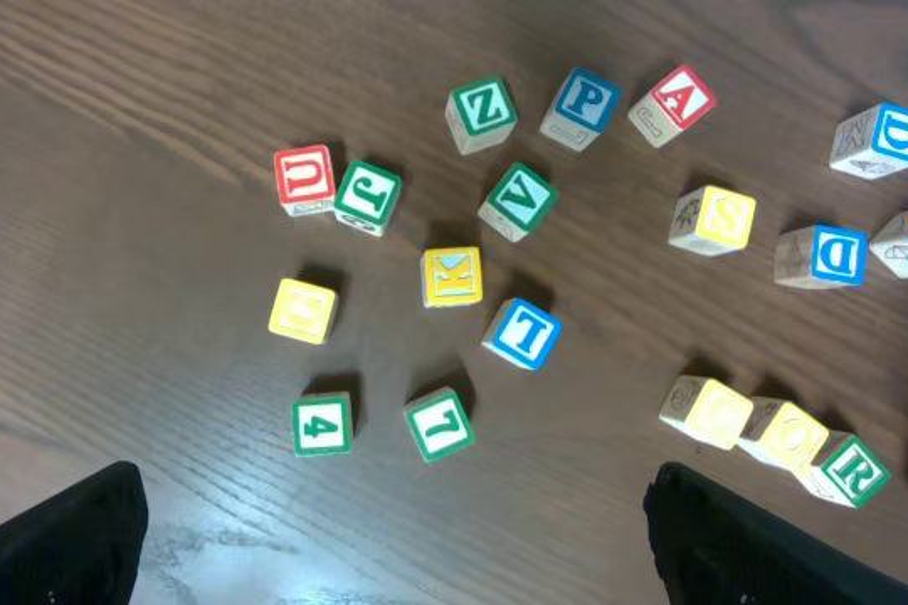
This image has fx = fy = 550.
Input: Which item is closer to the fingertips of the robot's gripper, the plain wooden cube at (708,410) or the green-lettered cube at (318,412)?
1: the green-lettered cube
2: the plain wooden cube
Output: 1
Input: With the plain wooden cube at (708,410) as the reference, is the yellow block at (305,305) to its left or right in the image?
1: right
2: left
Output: 2
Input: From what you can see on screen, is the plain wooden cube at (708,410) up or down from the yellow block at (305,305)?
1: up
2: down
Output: 2
